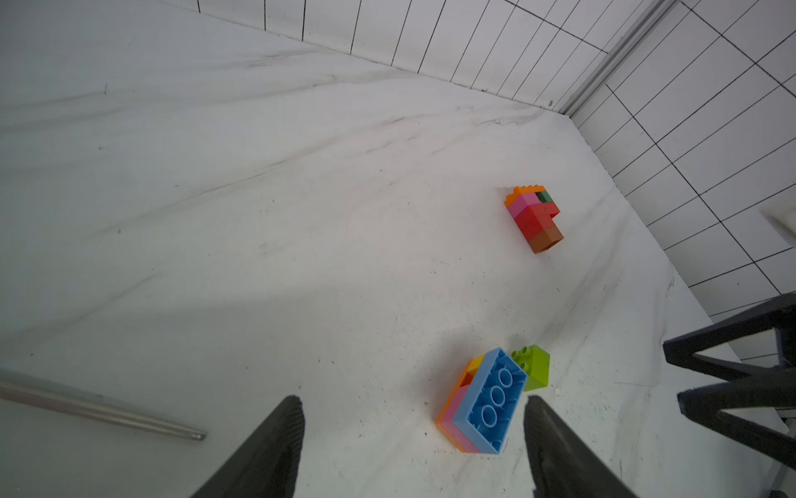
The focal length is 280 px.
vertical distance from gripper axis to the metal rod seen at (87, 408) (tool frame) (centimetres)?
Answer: Down 5.5cm.
